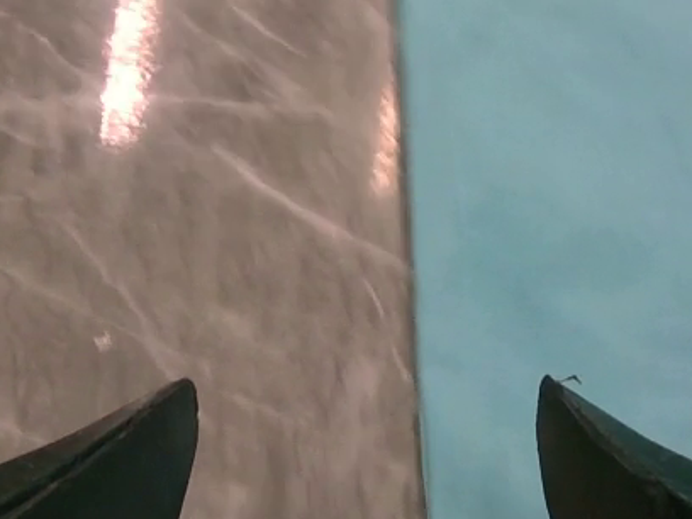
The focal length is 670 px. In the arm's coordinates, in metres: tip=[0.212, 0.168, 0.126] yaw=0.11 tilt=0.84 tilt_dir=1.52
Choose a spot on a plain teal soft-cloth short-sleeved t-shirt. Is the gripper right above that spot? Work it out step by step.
Plain teal soft-cloth short-sleeved t-shirt: pixel (650, 99)
Going straight down, the gripper lands at: (324, 348)
Error right in the image ≈ 0.137 m
Error up in the image ≈ 0.103 m
Image right, in the arm's axes = (cos(yaw), sin(yaw)) = (cos(0.11), sin(0.11)) = (0.994, 0.110)
Image up, in the arm's axes = (-sin(yaw), cos(yaw)) = (-0.110, 0.994)
Move = error right · image right + error up · image up = 0.137 · (0.994, 0.110) + 0.103 · (-0.110, 0.994) = (0.125, 0.117) m
Target = tip + move = (0.212, 0.168) + (0.125, 0.117) = (0.337, 0.285) m
Length of the move = √(0.125² + 0.117²) = 0.171 m
Lined up (within 0.02 m)? 0.171 ≥ 0.02, so no
